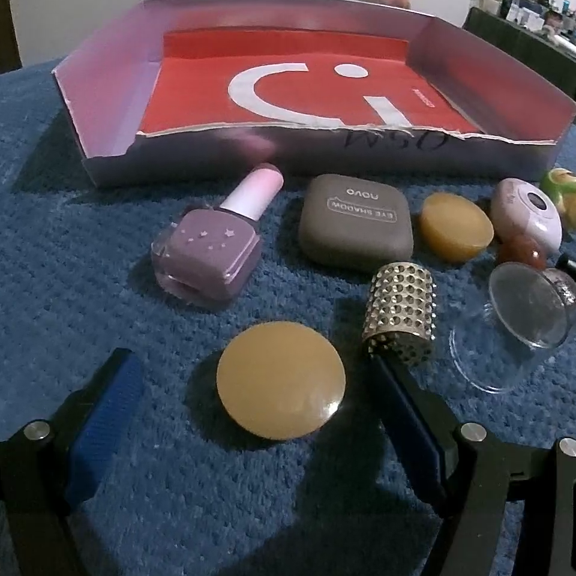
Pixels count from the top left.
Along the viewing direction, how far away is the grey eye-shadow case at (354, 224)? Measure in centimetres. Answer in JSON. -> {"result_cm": 14.7}
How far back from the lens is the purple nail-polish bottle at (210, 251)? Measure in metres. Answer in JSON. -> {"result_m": 0.133}
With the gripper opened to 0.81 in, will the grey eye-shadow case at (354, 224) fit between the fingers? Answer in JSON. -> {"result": false}
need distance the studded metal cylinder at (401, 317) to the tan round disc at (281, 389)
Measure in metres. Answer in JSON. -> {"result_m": 0.045}
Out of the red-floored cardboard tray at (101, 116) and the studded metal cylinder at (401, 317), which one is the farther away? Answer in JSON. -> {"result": "red-floored cardboard tray"}
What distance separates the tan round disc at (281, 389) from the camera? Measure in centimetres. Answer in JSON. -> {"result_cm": 10.2}
